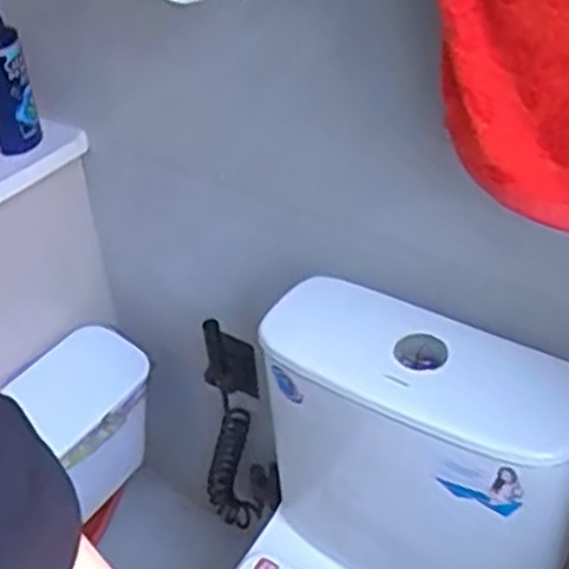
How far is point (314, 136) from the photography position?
1.04 m

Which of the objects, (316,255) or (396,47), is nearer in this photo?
(396,47)

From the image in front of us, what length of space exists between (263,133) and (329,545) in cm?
54.9

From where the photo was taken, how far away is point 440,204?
0.95m

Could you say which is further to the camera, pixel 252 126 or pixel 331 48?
pixel 252 126

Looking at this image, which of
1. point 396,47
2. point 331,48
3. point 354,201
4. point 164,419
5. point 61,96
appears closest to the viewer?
point 396,47

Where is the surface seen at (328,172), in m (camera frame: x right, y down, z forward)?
(0.056, -0.141, 1.047)

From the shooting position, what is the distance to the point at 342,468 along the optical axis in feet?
3.37

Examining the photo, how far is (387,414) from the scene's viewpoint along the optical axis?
0.87m

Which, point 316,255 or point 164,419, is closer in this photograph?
point 316,255

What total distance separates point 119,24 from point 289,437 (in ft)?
2.00

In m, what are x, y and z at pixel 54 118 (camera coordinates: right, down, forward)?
(-0.332, -0.240, 1.204)

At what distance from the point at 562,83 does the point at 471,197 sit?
0.29 meters

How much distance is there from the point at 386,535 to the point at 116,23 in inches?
30.65

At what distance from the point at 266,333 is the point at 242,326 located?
31.4 cm

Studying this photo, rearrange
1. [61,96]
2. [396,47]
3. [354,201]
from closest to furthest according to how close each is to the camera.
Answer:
[396,47] < [354,201] < [61,96]

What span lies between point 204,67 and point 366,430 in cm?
52.7

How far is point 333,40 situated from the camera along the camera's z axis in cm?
92.7

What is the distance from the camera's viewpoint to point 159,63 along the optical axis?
1149 millimetres

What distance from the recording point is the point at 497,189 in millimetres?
720

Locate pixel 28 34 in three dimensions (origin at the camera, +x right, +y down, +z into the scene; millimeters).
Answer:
(-376, -367, 1218)

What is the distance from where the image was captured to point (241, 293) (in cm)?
122.8

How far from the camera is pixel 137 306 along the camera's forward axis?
1.33 m
